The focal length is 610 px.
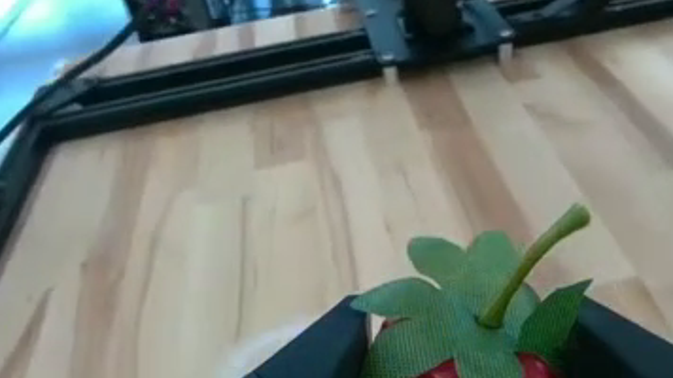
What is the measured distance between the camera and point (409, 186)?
1.448ft

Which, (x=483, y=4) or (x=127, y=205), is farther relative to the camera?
(x=483, y=4)

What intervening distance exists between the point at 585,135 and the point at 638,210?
9.2cm

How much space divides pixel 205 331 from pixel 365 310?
0.294 metres

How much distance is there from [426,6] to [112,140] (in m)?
0.306

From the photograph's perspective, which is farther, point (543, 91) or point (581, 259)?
point (543, 91)

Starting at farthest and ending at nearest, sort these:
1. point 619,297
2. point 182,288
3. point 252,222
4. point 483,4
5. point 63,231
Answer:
point 483,4 → point 63,231 → point 252,222 → point 182,288 → point 619,297

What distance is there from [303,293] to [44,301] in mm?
177

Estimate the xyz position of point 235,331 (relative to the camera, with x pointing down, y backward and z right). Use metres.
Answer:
(0.084, -0.367, -0.059)

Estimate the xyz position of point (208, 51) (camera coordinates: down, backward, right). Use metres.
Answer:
(-0.147, -0.685, -0.135)

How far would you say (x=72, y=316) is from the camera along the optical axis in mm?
406

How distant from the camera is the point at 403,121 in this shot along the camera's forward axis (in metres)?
0.511

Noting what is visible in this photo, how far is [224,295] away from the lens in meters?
0.393

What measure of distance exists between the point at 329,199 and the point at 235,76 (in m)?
0.203

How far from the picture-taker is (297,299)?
0.377 metres

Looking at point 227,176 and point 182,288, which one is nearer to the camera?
point 182,288

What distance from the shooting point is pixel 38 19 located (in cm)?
337.6

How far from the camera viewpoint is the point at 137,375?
356 millimetres

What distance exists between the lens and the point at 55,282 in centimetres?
43.5

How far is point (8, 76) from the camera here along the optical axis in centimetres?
286.3

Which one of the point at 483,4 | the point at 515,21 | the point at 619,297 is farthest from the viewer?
the point at 483,4

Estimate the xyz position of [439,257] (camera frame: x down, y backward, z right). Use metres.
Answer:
(0.012, -0.102, 0.017)

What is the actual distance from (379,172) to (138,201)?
0.620 ft
